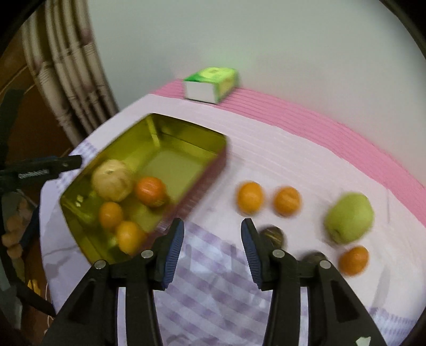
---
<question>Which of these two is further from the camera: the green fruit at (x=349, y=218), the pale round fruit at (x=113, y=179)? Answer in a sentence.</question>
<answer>Given the green fruit at (x=349, y=218) and the pale round fruit at (x=113, y=179), the farther one from the lens is the pale round fruit.</answer>
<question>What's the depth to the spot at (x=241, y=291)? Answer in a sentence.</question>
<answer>The camera's distance to the spot at (x=241, y=291) comes out to 14.6 centimetres.</answer>
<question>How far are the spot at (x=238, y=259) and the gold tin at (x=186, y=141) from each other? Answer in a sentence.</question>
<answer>The distance of the spot at (x=238, y=259) from the gold tin at (x=186, y=141) is about 21.0 centimetres.</answer>
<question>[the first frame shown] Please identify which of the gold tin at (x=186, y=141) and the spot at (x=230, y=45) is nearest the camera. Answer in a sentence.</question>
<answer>The gold tin at (x=186, y=141) and the spot at (x=230, y=45) differ in depth, and the closer of them is the gold tin at (x=186, y=141).</answer>
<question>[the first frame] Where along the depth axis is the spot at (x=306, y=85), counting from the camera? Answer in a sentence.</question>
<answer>From the lens, the spot at (x=306, y=85) is about 30.7 centimetres away.</answer>
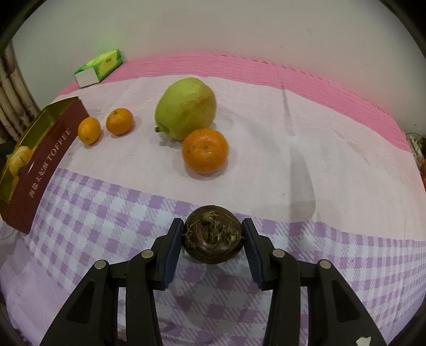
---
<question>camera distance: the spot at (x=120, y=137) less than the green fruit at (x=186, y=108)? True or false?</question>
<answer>False.</answer>
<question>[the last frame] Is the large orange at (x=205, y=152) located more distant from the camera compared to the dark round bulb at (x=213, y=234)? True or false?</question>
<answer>True.</answer>
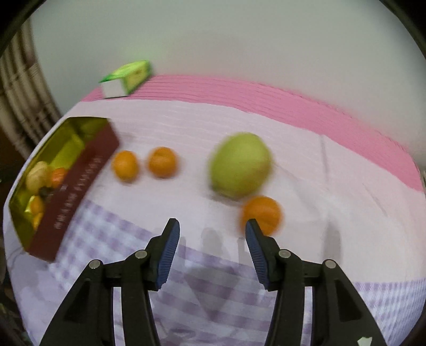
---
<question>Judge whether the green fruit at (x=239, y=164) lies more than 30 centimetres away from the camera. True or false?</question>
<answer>False.</answer>
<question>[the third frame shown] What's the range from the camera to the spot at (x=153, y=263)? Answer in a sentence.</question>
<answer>The camera sees the spot at (x=153, y=263) at a depth of 7.0 centimetres.</answer>
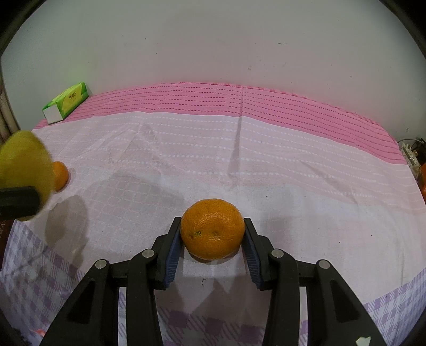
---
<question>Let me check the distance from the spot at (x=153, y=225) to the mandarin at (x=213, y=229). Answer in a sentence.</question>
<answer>distance from the spot at (x=153, y=225) to the mandarin at (x=213, y=229) is roughly 5.8 centimetres</answer>
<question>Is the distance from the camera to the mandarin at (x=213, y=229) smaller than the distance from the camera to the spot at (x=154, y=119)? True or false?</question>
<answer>True.</answer>
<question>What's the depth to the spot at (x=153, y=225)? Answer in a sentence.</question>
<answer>The depth of the spot at (x=153, y=225) is 12.4 centimetres.</answer>
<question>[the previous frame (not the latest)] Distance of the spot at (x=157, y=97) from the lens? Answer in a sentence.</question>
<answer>The camera sees the spot at (x=157, y=97) at a depth of 31.8 centimetres.</answer>
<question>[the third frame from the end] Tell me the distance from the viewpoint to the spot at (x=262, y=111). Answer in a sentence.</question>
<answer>From the look of it, the spot at (x=262, y=111) is 20.9 centimetres from the camera.</answer>
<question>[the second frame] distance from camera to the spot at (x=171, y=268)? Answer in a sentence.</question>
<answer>The camera sees the spot at (x=171, y=268) at a depth of 7.8 centimetres.</answer>
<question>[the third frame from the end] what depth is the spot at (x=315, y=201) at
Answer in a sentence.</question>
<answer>In camera coordinates, the spot at (x=315, y=201) has a depth of 12.4 centimetres.</answer>
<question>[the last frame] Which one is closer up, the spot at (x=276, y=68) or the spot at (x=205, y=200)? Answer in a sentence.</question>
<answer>Of the spot at (x=276, y=68) and the spot at (x=205, y=200), the camera is closer to the spot at (x=205, y=200).</answer>
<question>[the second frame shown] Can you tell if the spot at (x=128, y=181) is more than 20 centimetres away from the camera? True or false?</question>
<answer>False.</answer>
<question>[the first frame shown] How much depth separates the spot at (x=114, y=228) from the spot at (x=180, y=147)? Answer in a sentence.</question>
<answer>Measured from the camera, the spot at (x=180, y=147) sits behind the spot at (x=114, y=228) by 10.4 centimetres.</answer>
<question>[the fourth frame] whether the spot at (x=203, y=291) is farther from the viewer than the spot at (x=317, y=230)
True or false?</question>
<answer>False.</answer>
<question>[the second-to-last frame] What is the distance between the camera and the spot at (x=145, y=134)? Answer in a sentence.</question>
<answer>The camera depth at the spot at (x=145, y=134) is 24.7 centimetres.</answer>
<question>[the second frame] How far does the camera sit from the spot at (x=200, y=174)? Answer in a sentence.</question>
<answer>Measured from the camera, the spot at (x=200, y=174) is 15.5 centimetres away.</answer>
